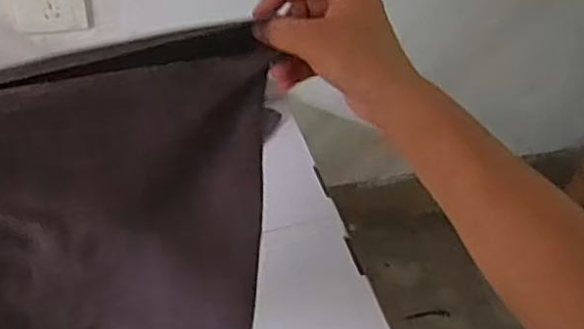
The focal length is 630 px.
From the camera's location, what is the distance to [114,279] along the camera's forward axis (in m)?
0.544

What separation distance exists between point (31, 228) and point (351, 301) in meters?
0.454

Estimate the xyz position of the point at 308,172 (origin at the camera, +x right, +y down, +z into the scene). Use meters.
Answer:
(0.022, 0.011, 0.901)

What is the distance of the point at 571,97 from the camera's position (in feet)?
3.708

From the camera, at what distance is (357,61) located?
402mm

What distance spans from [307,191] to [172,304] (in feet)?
1.183

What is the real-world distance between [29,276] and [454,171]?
0.339 metres

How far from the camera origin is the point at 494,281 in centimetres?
41.4

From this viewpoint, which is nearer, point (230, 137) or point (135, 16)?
point (230, 137)

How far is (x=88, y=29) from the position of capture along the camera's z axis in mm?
798

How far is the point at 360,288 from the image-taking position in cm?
80.6

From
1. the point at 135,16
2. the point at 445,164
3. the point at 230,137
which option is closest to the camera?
the point at 445,164

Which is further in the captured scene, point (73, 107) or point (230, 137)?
point (230, 137)

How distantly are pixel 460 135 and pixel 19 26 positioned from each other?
1.953 ft

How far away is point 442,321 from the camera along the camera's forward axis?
1169 millimetres

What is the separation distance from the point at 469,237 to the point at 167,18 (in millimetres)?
571

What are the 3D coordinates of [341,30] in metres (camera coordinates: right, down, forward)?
(0.032, -0.088, 0.408)

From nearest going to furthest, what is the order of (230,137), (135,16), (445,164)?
(445,164) < (230,137) < (135,16)

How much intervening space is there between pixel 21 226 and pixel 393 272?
899 millimetres

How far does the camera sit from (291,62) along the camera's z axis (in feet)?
1.400

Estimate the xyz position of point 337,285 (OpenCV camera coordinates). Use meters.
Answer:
(0.058, 0.155, 0.820)

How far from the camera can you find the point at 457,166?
0.398 m
